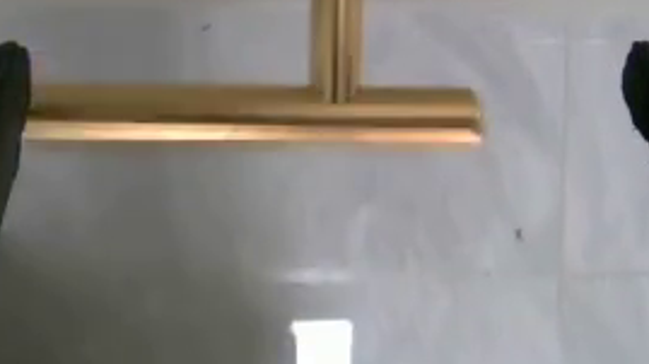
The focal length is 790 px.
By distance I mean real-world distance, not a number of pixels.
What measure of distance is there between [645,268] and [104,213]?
1.276 feet

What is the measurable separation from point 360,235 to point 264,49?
14.9 centimetres

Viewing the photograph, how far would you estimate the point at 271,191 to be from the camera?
562mm

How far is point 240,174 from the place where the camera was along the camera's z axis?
55.9 cm

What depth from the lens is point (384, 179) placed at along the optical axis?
1.865ft

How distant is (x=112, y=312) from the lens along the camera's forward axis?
56.6cm

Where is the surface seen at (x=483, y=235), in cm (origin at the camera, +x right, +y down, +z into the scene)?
(11.2, 3.6, 58.0)

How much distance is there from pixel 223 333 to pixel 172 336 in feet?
0.119

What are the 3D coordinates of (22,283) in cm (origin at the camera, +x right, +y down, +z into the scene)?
(-21.4, 7.1, 55.5)

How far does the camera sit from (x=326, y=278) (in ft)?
1.884

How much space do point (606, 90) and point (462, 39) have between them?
0.111 meters

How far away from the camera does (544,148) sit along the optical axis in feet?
1.888

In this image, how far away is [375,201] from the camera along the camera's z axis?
22.44 inches

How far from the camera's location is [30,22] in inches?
20.73

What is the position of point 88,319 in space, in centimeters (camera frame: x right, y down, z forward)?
(-17.0, 9.7, 56.5)

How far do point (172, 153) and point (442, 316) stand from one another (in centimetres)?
22.5

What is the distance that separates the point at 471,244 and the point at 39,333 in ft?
1.029

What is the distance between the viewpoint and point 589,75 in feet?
1.873
